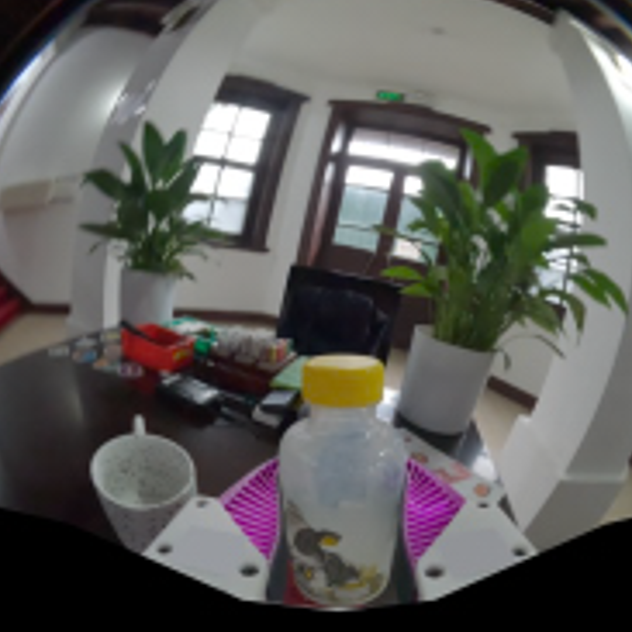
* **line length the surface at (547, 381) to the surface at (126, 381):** 150.3 centimetres
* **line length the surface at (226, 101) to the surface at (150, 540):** 398.2 centimetres
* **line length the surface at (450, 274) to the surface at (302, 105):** 371.4 centimetres
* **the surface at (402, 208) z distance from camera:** 332.5 centimetres
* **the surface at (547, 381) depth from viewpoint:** 103.9 centimetres
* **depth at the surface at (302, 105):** 308.3 centimetres
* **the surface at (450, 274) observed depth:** 43.7 centimetres
